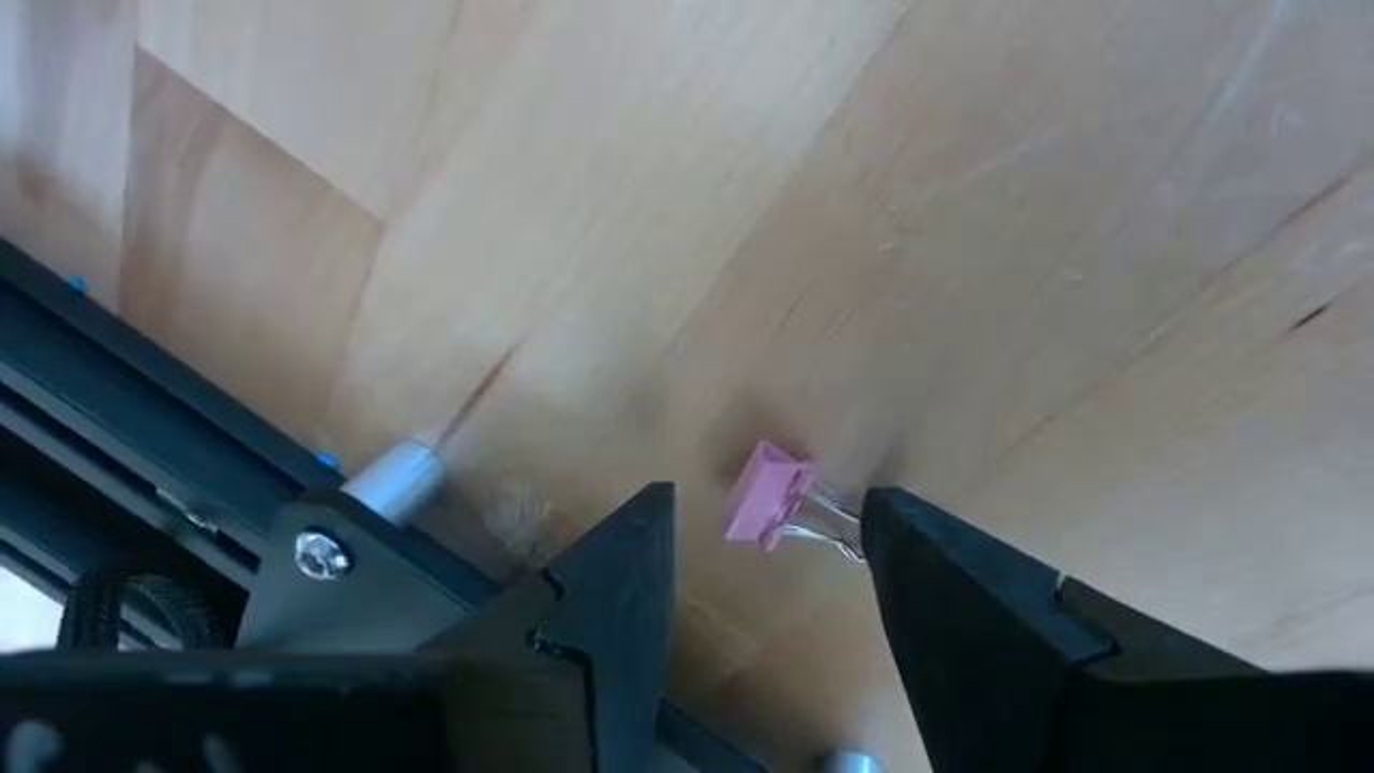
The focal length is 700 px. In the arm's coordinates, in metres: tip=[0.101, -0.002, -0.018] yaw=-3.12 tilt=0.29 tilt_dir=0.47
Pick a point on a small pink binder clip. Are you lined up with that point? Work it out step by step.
Small pink binder clip: at (765, 499)
Where the gripper would land: (757, 514)
Gap right in the picture ≈ 0.001 m
Gap up in the picture ≈ 0.005 m
Picture right, in the arm's axes = (cos(yaw), sin(yaw)) = (cos(-3.12), sin(-3.12)) = (-1.000, -0.022)
Picture up, in the arm's axes = (-sin(yaw), cos(yaw)) = (0.022, -1.000)
Move = gap right * picture right + gap up * picture up = 0.001 * (-1.000, -0.022) + 0.005 * (0.022, -1.000) = (-0.001, -0.005) m
Target = tip + move = (0.101, -0.002) + (-0.001, -0.005) = (0.100, -0.007) m
Distance to move = sqrt((-0.001)^2 + (-0.005)^2) = 0.005 m
Lined up (within 0.02 m)? 0.005 < 0.02, so yes
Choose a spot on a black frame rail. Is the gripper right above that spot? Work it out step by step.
Black frame rail: at (170, 398)
Where the gripper would land: (757, 514)
Gap right in the picture ≈ -0.108 m
Gap up in the picture ≈ 0.009 m
Picture right, in the arm's axes = (cos(yaw), sin(yaw)) = (cos(-3.12), sin(-3.12)) = (-1.000, -0.022)
Picture up, in the arm's axes = (-sin(yaw), cos(yaw)) = (0.022, -1.000)
Move = gap right * picture right + gap up * picture up = -0.108 * (-1.000, -0.022) + 0.009 * (0.022, -1.000) = (0.108, -0.007) m
Target = tip + move = (0.101, -0.002) + (0.108, -0.007) = (0.209, -0.009) m
Distance to move = sqrt(0.108^2 + (-0.007)^2) = 0.108 m
Lined up (within 0.02 m)? 0.108 >= 0.02, so no
